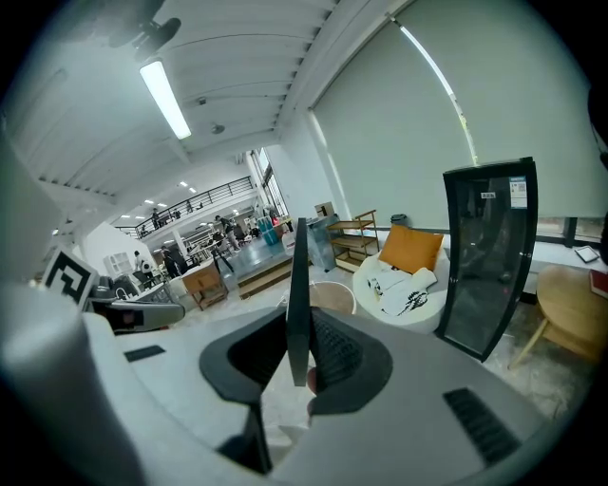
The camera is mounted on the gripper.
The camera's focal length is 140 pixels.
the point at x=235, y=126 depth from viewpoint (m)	2.00
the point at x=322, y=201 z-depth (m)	2.48
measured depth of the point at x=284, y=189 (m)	3.85
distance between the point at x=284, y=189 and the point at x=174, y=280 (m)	3.51
